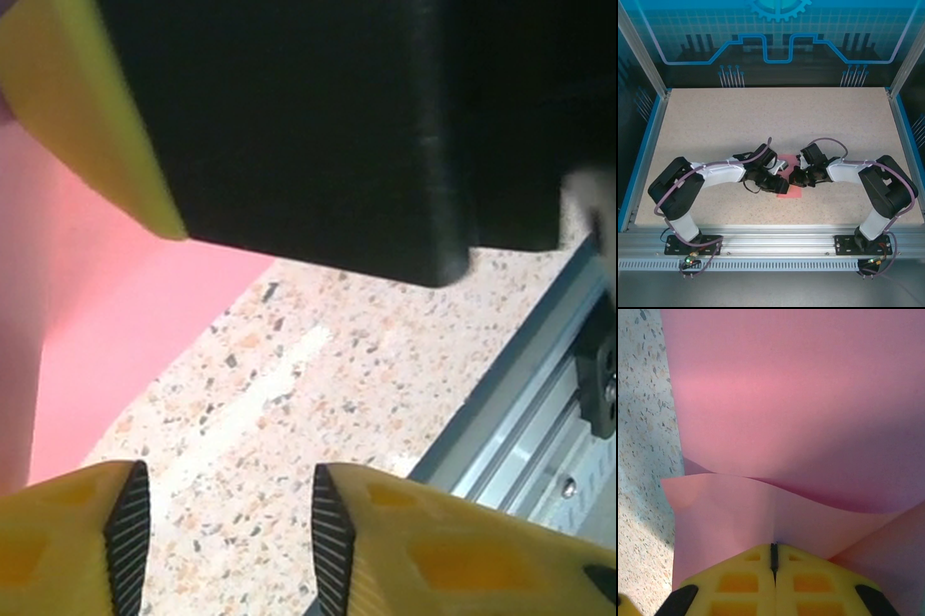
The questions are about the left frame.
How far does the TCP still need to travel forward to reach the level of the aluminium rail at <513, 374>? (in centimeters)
13.5 centimeters
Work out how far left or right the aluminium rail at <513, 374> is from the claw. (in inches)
4.3 inches to the right
